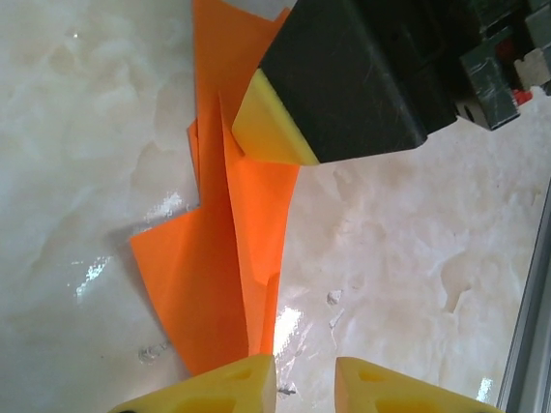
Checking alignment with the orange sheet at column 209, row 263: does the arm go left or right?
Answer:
left
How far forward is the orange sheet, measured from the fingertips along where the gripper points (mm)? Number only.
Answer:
54
